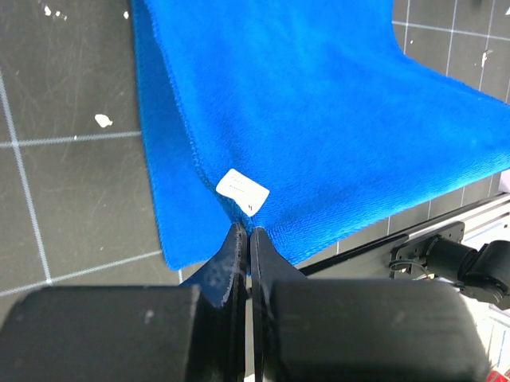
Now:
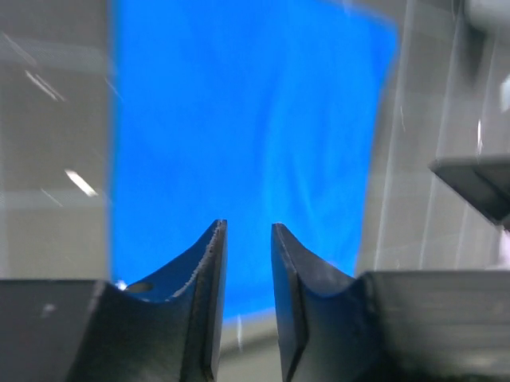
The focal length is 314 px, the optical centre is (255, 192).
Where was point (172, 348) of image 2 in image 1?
on the gripper
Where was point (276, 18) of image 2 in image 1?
out of view
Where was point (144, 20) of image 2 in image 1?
out of view
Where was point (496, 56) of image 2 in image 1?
out of view
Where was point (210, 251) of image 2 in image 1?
on the gripper
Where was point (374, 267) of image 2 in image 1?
hidden
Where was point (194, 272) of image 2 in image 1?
on the gripper
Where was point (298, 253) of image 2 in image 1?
on the gripper
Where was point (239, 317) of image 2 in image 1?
hidden
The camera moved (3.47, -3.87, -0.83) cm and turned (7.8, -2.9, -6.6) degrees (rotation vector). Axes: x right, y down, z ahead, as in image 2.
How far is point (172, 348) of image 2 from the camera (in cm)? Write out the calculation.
In image 1: it moves with the camera, so can't triangulate
Depth ≈ 5.9 cm
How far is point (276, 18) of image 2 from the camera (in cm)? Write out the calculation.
In image 1: out of view, so can't triangulate
Depth ≈ 29.9 cm
